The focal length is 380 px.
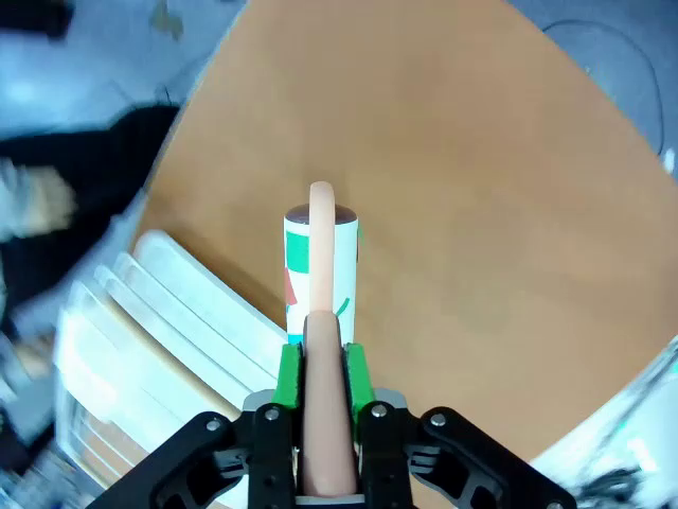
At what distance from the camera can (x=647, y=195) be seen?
0.29m

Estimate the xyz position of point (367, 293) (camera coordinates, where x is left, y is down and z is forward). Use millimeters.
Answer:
(-29, 34, 408)

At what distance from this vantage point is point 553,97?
0.29 m

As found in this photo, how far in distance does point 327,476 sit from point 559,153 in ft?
1.11

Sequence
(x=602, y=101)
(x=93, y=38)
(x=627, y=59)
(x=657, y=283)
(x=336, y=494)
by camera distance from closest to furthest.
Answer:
1. (x=336, y=494)
2. (x=602, y=101)
3. (x=657, y=283)
4. (x=627, y=59)
5. (x=93, y=38)

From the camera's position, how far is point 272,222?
1.316 feet

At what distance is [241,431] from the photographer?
4.06 inches

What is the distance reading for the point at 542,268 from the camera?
1.154 ft

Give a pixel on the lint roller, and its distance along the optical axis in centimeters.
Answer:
(321, 260), 17.1 centimeters

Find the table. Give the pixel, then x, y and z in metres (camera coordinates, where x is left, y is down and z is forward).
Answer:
(477, 212), at (-0.131, -0.047, 0.349)

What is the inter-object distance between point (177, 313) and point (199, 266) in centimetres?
5.9

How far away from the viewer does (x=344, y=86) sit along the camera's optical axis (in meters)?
0.33

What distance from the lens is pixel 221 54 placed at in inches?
13.45

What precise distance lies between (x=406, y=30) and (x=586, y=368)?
41.6 cm

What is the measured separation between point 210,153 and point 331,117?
140 millimetres

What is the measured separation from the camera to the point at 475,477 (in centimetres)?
9.2

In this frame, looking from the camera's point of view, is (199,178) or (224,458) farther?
(199,178)

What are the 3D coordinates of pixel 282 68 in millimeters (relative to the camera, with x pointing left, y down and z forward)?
(56, -187, 338)

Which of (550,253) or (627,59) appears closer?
(550,253)
